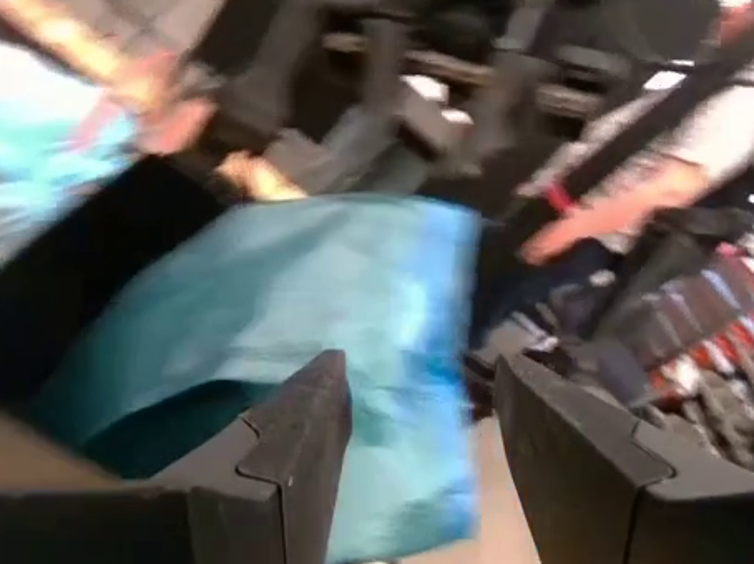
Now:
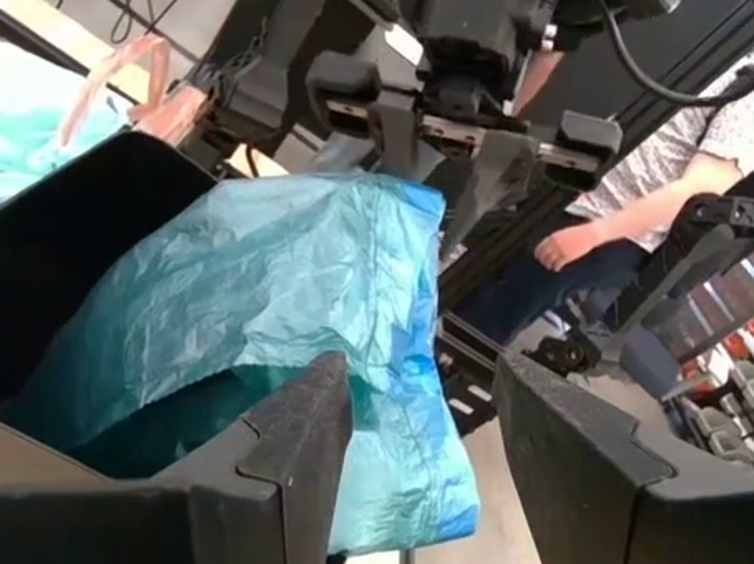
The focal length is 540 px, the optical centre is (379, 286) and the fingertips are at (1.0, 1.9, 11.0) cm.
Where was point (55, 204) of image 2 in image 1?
[83, 226]
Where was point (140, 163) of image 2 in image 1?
[159, 185]
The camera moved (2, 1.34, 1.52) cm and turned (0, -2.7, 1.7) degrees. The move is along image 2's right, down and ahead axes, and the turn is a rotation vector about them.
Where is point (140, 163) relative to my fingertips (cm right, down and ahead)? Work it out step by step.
Match in image 1: (159, 185)
Lens distortion: small
With the camera's turn undone = (159, 185) rotated by (0, 2.7, -1.7) degrees = (185, 193)
Disparity in x = 185 - 140 = 45 px
Pixels from centre = 185 - 379 = -194 px
Depth = (focal length * move right - pixels from centre * move ahead) / disparity = (540 * 2 - (-194) * 1.52) / 45 = (1080 - (-294.88)) / 45 = 1374.88 / 45 = 30.6 cm
Right of the camera ≈ -13.7 cm
Down from the camera ≈ -7.1 cm
From the fingertips = (right, down, depth) - fingertips = (-13.7, -7.1, 30.6) - (1.0, 1.9, 11.0) = (-14.7, -9.0, 19.6) cm
Would the fingertips close on that exact spot? no
